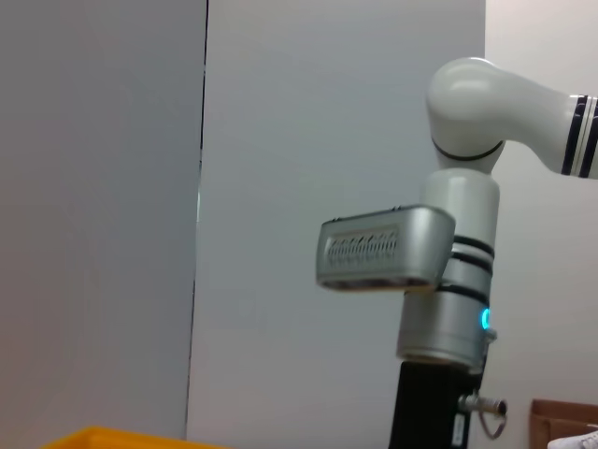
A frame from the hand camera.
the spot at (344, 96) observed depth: 83 centimeters.
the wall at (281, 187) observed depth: 84 centimeters.
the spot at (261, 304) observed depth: 83 centimeters.
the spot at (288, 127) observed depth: 84 centimeters.
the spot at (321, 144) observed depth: 83 centimeters.
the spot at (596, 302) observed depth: 260 centimeters.
